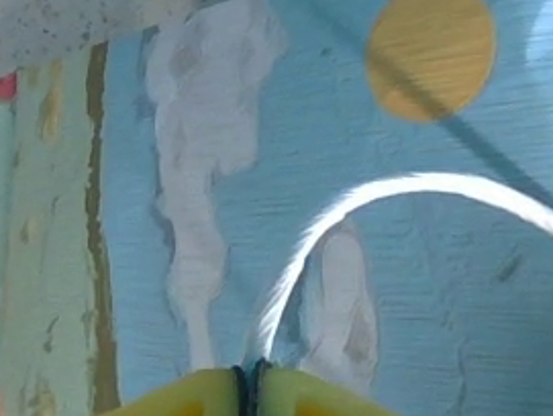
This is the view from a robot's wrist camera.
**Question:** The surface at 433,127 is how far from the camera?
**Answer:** Roughly 0.143 m.

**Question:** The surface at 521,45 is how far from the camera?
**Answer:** Roughly 0.133 m.

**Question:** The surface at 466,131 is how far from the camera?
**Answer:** Roughly 0.139 m.

